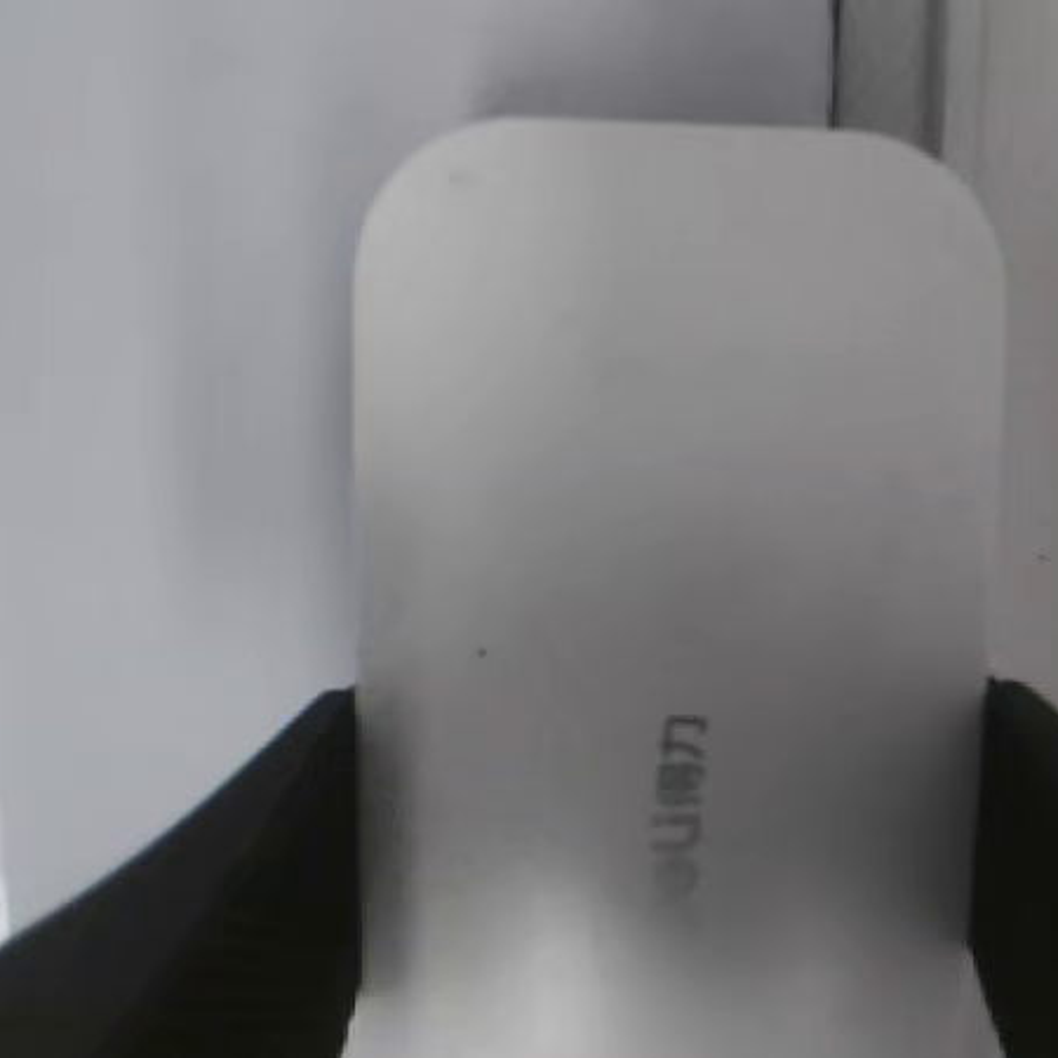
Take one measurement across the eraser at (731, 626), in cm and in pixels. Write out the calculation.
True span ~ 5.7 cm
Opposite edges: (361, 622), (984, 630)
Apparent span = sqrt((984 - 361)**2 + (630 - 622)**2) = 623 px
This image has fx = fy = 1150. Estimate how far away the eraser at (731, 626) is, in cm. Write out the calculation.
Distance = focal length * true span / apparent span = 1150 * 5.7 / 623 = 10.5 cm
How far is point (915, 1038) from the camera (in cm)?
10.8
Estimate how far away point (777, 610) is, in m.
0.106
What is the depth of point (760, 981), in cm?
10.7
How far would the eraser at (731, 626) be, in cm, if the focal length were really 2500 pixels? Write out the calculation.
Distance = focal length * true span / apparent span = 2500 * 5.7 / 623 = 22.9 cm
